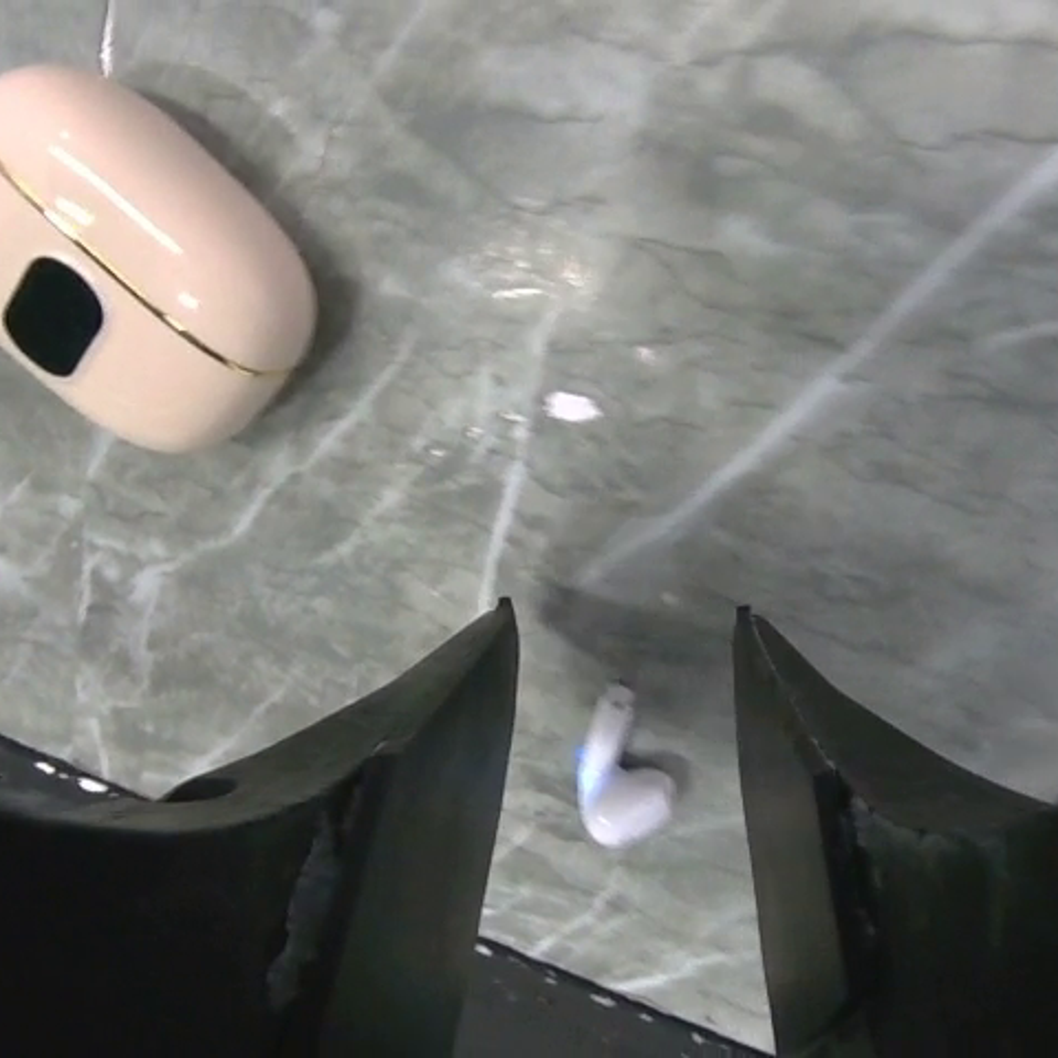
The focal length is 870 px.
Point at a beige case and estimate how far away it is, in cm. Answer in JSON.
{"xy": [95, 241], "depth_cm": 11.8}
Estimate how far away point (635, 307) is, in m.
0.13
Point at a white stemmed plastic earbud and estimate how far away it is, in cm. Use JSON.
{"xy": [624, 805], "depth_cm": 17.1}
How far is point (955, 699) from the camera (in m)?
0.15
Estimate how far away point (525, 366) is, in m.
0.14
